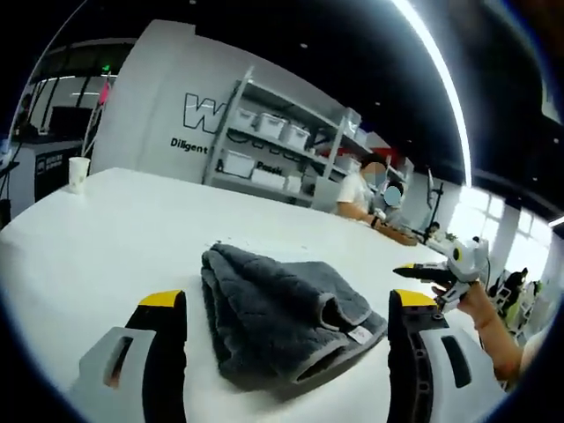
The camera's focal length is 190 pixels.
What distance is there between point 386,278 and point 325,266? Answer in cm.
24

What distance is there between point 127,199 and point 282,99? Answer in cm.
216

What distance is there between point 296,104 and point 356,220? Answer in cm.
160

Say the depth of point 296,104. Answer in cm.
207

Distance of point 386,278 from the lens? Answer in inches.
17

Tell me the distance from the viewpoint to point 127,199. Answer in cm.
36

